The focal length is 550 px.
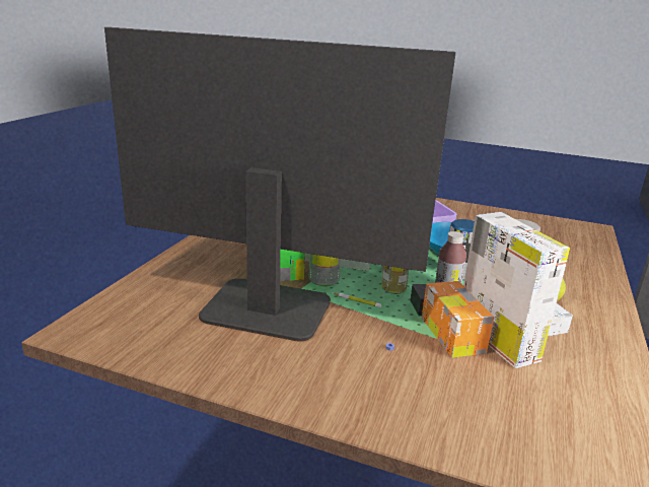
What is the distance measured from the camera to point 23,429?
1709 millimetres

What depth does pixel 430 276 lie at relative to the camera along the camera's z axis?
1220 mm

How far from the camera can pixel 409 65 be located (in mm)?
819

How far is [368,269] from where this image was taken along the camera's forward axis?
4.039ft

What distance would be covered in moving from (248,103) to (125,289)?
0.467 metres

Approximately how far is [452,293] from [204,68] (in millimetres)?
577

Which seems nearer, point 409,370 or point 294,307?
point 409,370

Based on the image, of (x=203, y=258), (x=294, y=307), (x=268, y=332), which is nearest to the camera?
(x=268, y=332)

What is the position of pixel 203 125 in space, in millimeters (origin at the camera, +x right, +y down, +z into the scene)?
(-206, -201, 941)

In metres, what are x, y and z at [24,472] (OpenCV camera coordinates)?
(-0.847, 0.646, 1.562)

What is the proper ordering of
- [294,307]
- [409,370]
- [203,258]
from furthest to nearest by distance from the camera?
[203,258], [294,307], [409,370]

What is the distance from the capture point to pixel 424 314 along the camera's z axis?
41.07 inches

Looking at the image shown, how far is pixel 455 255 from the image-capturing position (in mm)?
1098

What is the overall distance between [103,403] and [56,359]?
101.9 cm

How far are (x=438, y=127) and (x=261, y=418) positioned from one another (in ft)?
1.662

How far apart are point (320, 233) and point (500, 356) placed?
37.7cm

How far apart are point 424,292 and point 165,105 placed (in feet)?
1.922

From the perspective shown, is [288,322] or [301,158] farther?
[288,322]

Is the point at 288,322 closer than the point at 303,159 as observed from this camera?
No

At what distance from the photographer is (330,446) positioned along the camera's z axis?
0.770 m

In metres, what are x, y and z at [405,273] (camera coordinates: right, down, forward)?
(0.164, 0.061, 1.122)

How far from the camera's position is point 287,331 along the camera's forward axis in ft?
3.211

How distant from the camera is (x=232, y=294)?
1087 mm
